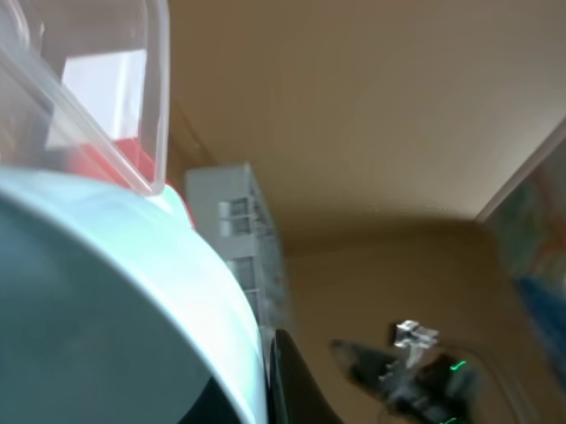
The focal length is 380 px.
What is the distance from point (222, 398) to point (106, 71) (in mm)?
259

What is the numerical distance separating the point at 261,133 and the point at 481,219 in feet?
2.72

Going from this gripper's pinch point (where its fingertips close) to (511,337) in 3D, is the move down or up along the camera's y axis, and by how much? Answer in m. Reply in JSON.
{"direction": "down", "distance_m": 0.322}

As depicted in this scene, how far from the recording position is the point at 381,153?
2.735 ft

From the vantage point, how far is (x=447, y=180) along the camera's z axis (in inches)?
38.29

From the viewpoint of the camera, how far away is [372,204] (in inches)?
40.92

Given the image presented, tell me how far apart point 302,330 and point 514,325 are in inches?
24.01

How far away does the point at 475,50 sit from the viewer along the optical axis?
60.3 centimetres

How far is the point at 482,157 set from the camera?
890 millimetres

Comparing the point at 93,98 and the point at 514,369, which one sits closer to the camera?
the point at 93,98

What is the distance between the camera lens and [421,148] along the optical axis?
832mm

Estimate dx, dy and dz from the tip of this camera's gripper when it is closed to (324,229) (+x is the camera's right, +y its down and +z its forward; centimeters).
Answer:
(12.9, 1.7, 105.5)

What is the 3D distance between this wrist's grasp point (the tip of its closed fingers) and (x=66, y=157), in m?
0.20

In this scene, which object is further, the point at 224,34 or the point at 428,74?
the point at 428,74

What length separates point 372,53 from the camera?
1.935 feet

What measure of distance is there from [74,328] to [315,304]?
3.800ft

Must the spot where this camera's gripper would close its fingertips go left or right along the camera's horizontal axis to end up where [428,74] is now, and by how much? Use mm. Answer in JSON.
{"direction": "right", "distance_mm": 244}

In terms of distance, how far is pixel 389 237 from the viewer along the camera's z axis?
4.129 feet

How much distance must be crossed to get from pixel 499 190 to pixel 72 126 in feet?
3.65

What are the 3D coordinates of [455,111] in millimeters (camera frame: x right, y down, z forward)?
(324, -189, 731)

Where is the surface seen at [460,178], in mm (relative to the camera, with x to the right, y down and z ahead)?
(440, -83, 967)

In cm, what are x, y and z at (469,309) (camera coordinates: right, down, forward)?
(55.0, 28.7, 114.8)

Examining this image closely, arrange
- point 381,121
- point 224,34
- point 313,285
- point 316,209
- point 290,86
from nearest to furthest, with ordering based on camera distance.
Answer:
point 224,34, point 290,86, point 381,121, point 316,209, point 313,285

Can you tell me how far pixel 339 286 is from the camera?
48.67 inches

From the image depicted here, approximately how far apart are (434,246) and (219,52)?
94.6cm

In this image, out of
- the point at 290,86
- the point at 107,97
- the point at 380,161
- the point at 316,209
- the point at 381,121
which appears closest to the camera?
the point at 107,97

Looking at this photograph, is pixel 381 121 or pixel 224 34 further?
pixel 381 121
